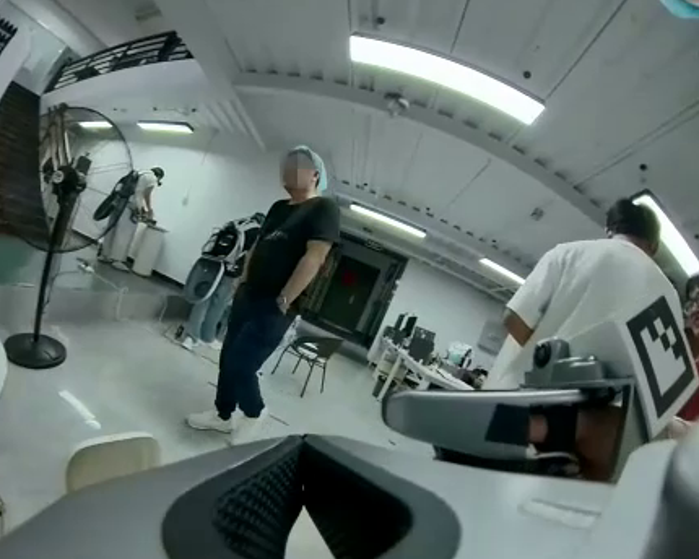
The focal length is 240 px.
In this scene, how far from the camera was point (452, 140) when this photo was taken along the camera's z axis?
202.8 centimetres

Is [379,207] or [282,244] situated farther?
[379,207]

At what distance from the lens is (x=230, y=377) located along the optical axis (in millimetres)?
1022

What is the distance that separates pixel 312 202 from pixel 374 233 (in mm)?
3637

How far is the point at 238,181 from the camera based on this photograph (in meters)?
3.231

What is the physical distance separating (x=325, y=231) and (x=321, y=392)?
2.037 metres

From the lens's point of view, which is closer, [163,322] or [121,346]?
[121,346]

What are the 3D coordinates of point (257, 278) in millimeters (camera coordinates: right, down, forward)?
(-421, -11, 1082)

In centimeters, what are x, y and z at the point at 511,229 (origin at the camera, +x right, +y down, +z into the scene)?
(227.4, -74.2, 328.4)

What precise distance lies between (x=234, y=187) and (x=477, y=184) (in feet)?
10.209

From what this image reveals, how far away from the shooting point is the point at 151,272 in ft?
9.690

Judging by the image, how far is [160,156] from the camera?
322.6cm

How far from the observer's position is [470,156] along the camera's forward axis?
7.845 feet

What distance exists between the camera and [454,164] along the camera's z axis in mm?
2626

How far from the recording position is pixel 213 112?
9.470ft

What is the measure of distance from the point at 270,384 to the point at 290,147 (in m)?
3.189

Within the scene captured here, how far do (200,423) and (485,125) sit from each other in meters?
3.074

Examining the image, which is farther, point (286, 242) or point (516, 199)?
point (516, 199)

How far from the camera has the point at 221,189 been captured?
320.8cm

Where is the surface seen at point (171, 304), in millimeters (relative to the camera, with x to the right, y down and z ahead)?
(-2083, 241, 2411)

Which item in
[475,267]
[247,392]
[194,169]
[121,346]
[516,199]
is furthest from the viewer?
[475,267]

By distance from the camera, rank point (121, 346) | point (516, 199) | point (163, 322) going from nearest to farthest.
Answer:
point (121, 346), point (163, 322), point (516, 199)

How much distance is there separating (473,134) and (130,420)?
317.3 centimetres
